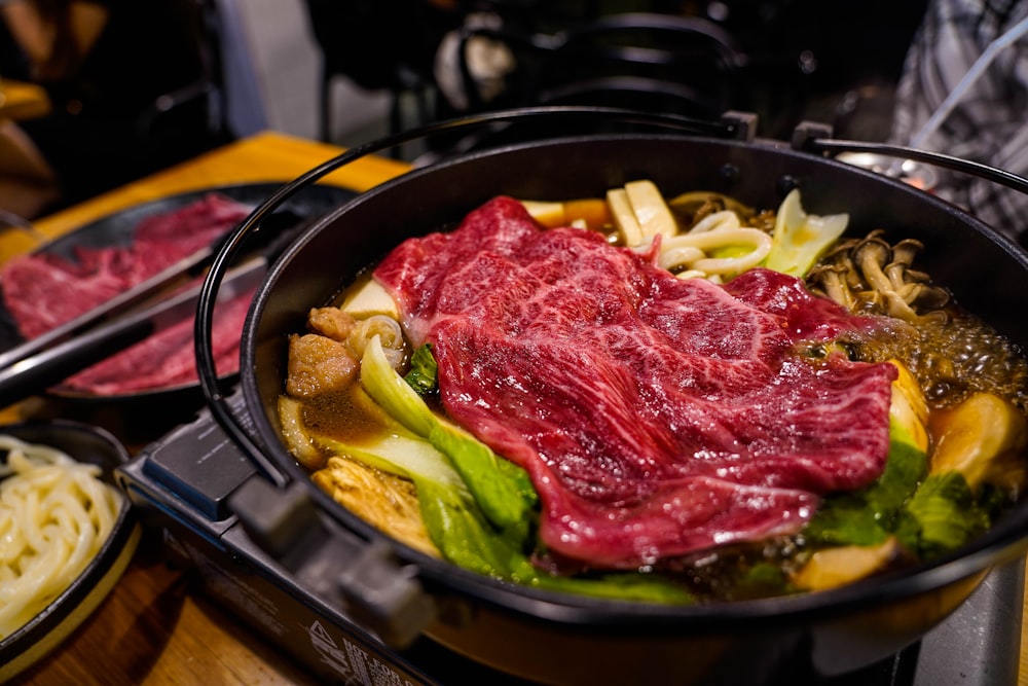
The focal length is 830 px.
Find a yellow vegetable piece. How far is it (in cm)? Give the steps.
Position in the image: (845, 565)
Edges: (793, 581), (898, 548)
Span in pixels = √((898 − 793)² + (581 − 548)²) = 110 px
Actual span ≈ 3.2 cm
Distance = focal length × actual span / span in pixels = 830 × 3.2 / 110 = 24.1 cm
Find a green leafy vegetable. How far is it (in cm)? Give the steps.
Position in the image: (473, 495)
Edges: (362, 384), (692, 600)
Span in pixels = √((692 − 362)² + (600 − 384)²) = 394 px
Actual span ≈ 12.8 cm
Distance = focal length × actual span / span in pixels = 830 × 12.8 / 394 = 27.0 cm
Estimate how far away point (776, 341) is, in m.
0.313
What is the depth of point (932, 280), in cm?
35.2
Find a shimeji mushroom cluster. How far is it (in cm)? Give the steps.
Position in the image: (878, 278)
Edges: (818, 263), (949, 296)
Span in pixels = √((949 − 818)² + (296 − 263)²) = 135 px
Actual span ≈ 5.7 cm
Distance = focal length × actual span / span in pixels = 830 × 5.7 / 135 = 35.0 cm
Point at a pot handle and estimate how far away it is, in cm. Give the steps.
Position in the image: (313, 176)
Edges: (197, 345), (748, 114)
Span in pixels = √((748 − 197)² + (345 − 114)²) = 597 px
Actual span ≈ 20.8 cm
Distance = focal length × actual span / span in pixels = 830 × 20.8 / 597 = 28.9 cm
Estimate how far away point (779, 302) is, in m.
0.332
